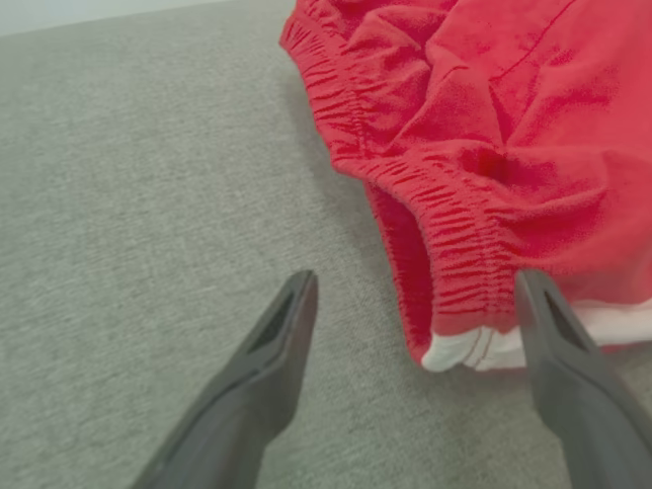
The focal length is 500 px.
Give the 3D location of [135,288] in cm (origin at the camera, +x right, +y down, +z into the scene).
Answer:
(-6.0, 1.4, 17.2)

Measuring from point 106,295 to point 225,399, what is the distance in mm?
107

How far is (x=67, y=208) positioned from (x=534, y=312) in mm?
175

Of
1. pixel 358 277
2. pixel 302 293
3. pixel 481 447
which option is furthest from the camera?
pixel 358 277

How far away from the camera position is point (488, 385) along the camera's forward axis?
0.466 ft

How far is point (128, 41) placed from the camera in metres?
0.32

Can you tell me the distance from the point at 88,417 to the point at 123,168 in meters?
0.11

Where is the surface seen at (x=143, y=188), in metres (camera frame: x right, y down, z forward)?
(-0.068, -0.021, 0.206)

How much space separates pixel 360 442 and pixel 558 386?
0.07 metres

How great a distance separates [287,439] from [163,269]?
0.243ft

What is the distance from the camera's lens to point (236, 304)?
0.545ft

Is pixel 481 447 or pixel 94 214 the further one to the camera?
pixel 94 214

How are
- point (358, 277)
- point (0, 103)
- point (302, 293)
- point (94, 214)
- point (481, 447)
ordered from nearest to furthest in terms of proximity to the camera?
point (302, 293) < point (481, 447) < point (358, 277) < point (94, 214) < point (0, 103)

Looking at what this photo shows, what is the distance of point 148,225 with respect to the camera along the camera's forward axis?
7.53 inches

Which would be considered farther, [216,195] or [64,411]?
[216,195]

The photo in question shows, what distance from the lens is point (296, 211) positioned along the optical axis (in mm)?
193

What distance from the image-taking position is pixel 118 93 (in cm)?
26.2

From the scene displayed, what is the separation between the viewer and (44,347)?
0.523ft

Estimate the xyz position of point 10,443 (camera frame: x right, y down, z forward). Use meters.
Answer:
(-0.082, 0.053, 0.141)

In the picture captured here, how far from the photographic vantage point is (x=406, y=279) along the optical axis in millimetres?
149

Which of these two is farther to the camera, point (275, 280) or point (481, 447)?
point (275, 280)

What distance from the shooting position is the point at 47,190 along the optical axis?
208 mm

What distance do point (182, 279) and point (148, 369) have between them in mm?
33
